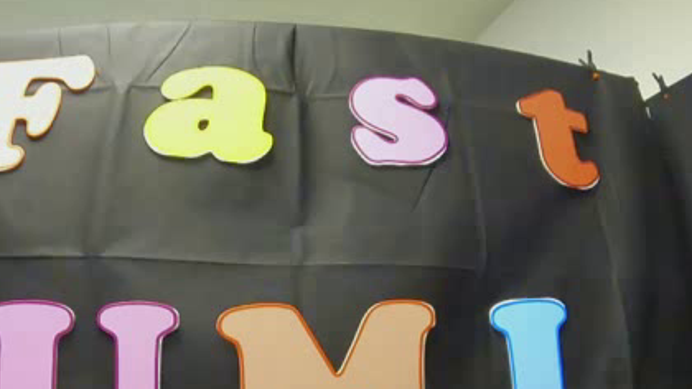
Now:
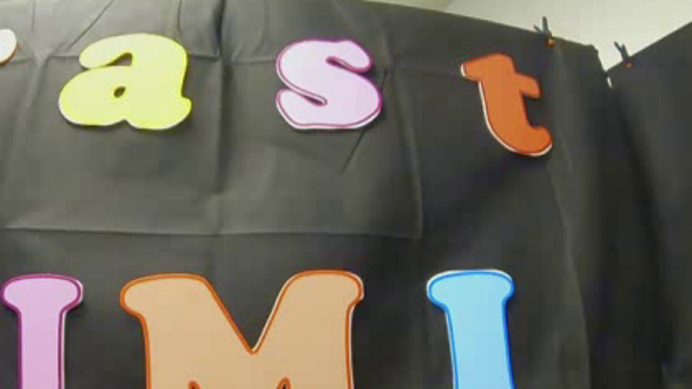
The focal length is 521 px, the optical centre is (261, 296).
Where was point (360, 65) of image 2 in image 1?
[426, 102]
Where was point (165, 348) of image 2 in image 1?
[258, 372]
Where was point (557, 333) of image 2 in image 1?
[604, 355]
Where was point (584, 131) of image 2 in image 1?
[626, 161]
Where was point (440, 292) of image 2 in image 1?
[502, 319]
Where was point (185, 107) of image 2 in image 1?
[267, 142]
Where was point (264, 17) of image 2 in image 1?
[334, 52]
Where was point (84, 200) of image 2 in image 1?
[175, 229]
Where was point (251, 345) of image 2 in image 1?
[335, 369]
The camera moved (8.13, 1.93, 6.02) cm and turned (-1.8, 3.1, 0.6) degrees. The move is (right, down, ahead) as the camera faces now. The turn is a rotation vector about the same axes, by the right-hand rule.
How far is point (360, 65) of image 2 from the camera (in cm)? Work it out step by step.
Match in image 1: (426, 102)
Lens distortion: too large to triangulate
Estimated depth ≈ 82.9 cm
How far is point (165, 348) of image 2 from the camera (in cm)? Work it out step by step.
Match in image 1: (258, 372)
Lens distortion: too large to triangulate
Estimated depth ≈ 67.6 cm
